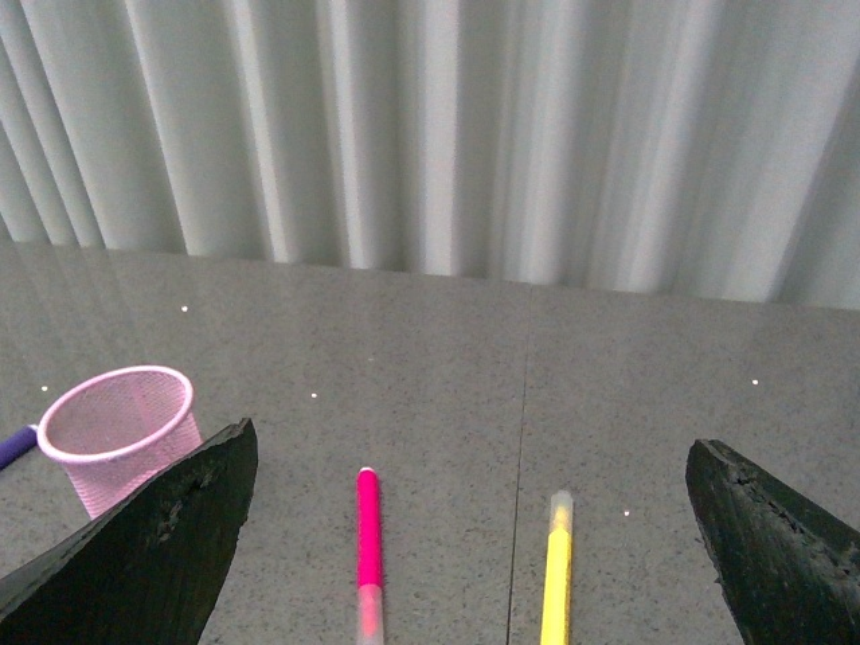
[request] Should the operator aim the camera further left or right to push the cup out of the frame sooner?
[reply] right
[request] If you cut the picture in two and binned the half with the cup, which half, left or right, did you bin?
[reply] left
